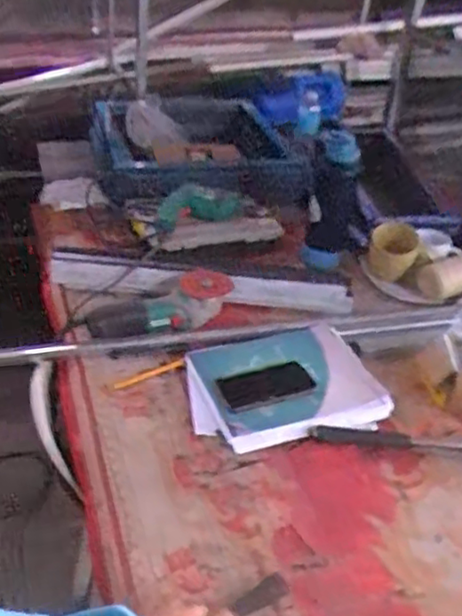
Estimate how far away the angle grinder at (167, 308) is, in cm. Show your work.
Edge pixels: (92, 338), (233, 283)
True span across the view ≈ 28.9 cm
Apparent span = √((233 − 92)² + (338 − 283)²) = 151 px
Focal length ≈ 640 px
Distance = focal length × true span / apparent span = 640 × 28.9 / 151 = 122.5 cm
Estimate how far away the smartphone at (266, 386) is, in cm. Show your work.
Edge pixels: (221, 397), (311, 375)
True span across the view ≈ 15.4 cm
Apparent span = √((311 − 221)² + (397 − 375)²) = 93 px
Distance = focal length × true span / apparent span = 640 × 15.4 / 93 = 106.0 cm
